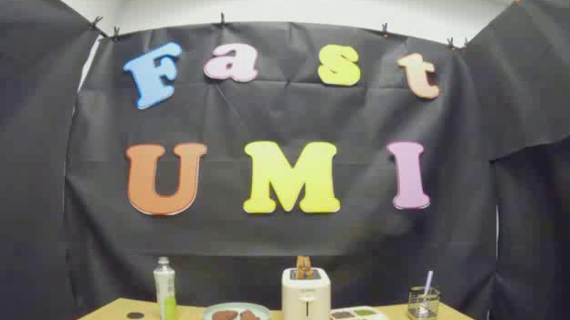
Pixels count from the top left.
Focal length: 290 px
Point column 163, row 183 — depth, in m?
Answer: approx. 1.021 metres
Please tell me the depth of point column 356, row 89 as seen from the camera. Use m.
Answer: approx. 1.215 metres
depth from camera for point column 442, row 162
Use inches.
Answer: approx. 43.9 inches
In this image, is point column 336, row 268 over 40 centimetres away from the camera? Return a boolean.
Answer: true
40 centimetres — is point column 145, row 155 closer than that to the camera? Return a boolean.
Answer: false
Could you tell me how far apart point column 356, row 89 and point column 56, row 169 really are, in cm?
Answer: approx. 128.1 centimetres
